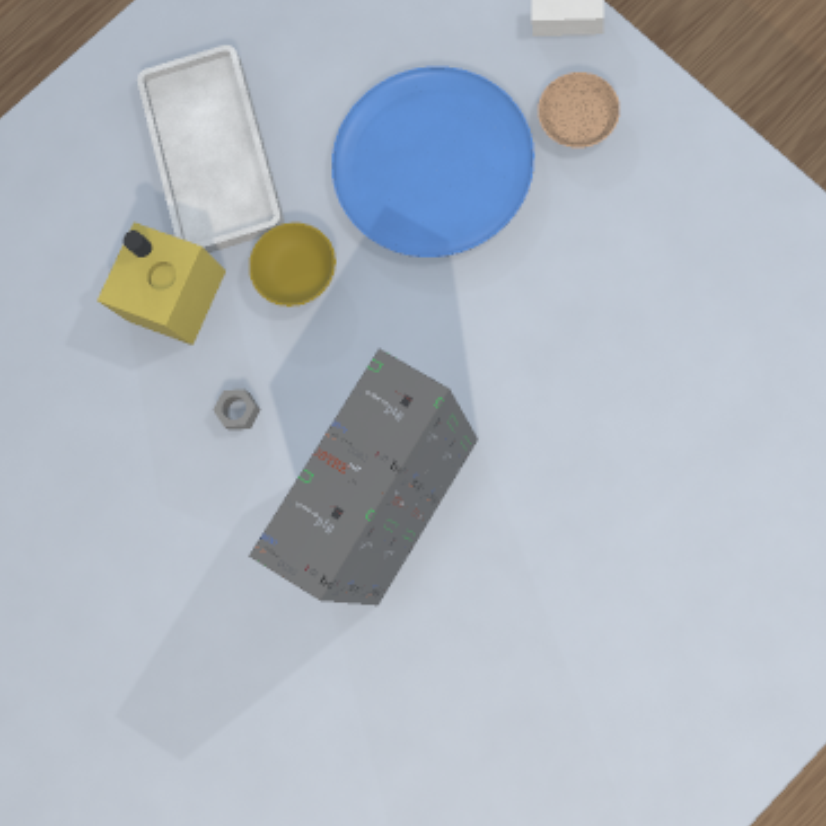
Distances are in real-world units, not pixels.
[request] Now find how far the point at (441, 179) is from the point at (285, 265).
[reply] 19.3 cm
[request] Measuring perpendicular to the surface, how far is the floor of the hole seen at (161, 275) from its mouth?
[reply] 0.9 cm
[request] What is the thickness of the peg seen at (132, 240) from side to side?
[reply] 2.0 cm
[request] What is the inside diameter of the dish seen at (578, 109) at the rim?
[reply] 8.5 cm
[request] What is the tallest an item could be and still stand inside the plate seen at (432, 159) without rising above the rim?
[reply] 1.2 cm
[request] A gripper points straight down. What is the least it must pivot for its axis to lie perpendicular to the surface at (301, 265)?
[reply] 0°
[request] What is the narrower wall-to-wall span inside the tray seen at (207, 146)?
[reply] 10.2 cm
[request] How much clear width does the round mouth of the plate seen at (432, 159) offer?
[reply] 21.7 cm
